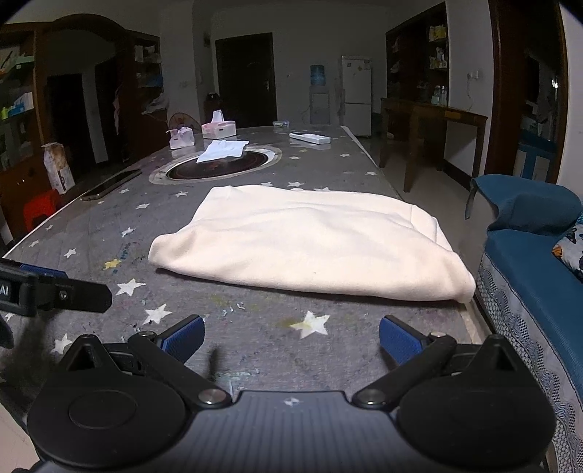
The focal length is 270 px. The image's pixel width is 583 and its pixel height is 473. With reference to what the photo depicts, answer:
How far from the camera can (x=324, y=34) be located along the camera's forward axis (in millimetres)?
3592

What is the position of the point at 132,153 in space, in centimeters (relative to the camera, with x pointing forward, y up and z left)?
(323.5, 142.0, 230.1)

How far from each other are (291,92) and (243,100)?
34.47 inches

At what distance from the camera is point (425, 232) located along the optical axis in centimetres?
24.3

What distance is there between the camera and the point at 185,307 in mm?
200

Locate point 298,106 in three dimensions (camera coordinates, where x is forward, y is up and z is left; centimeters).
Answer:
(438.7, 263.7, -13.0)

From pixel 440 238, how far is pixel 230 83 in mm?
5105

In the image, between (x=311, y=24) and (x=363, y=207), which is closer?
(x=363, y=207)

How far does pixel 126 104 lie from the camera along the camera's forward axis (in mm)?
2897

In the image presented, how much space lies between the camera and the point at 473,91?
1771 millimetres

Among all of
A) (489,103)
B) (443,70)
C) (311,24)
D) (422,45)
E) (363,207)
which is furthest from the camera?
(311,24)

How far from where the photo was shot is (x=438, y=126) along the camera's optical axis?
251.1 cm

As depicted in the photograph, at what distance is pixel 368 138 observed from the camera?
424.9 centimetres

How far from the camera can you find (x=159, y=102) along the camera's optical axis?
3.405m

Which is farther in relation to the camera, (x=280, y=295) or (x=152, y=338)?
(x=280, y=295)

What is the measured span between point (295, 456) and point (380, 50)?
5.401 m

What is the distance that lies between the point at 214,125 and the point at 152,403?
3.220 feet

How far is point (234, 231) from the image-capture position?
0.247 m

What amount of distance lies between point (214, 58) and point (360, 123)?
292.9 centimetres

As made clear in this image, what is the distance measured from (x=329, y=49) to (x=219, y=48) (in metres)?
1.988

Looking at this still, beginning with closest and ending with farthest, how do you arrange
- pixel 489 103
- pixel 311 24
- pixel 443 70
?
pixel 489 103, pixel 443 70, pixel 311 24

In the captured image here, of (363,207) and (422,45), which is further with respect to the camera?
(422,45)

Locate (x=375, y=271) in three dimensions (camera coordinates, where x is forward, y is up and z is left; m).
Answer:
(0.192, -0.014, -0.061)
